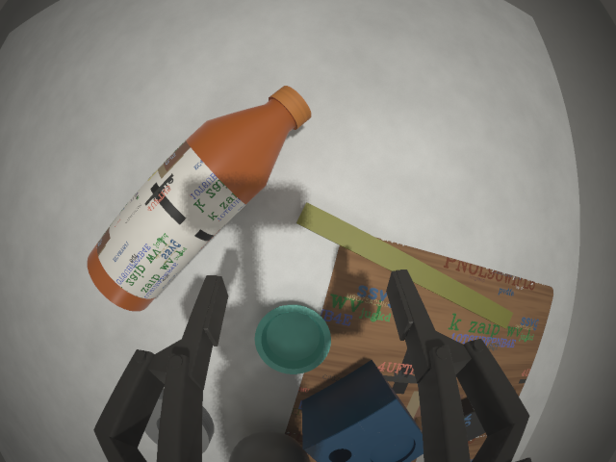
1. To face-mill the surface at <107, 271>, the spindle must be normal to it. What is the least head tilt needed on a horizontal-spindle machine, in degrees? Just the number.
85
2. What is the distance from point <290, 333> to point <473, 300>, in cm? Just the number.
15.5
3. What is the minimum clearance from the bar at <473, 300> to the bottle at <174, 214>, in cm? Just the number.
3.2
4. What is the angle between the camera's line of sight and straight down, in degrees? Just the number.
3
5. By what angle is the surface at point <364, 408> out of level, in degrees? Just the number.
90
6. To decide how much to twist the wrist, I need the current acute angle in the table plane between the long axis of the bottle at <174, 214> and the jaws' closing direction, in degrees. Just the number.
42
